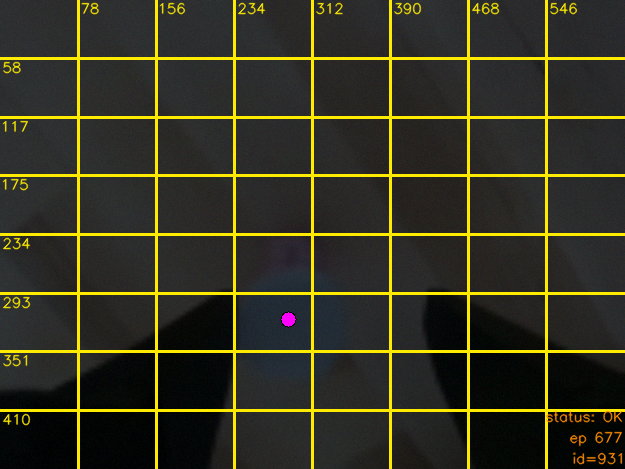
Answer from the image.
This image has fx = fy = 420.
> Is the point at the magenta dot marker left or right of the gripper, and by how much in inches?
left: 0.4 inches
